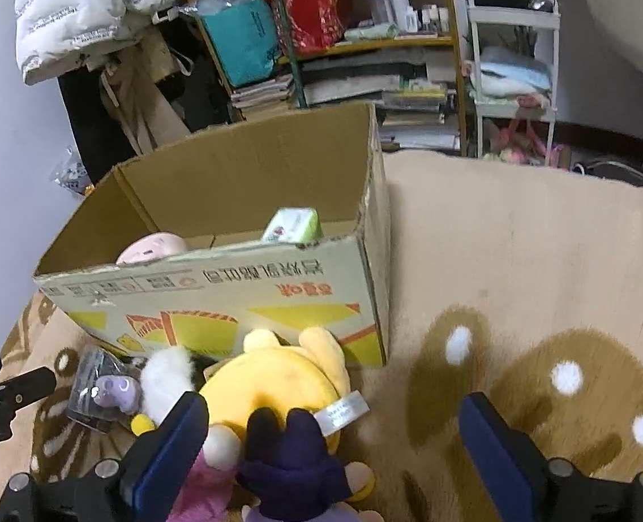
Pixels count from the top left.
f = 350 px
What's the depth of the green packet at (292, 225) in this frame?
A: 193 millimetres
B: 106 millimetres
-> A
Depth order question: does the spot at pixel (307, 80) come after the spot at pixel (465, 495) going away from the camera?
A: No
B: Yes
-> B
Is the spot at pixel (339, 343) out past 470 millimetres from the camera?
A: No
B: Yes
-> A
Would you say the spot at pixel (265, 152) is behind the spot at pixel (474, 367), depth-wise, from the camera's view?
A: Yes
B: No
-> A
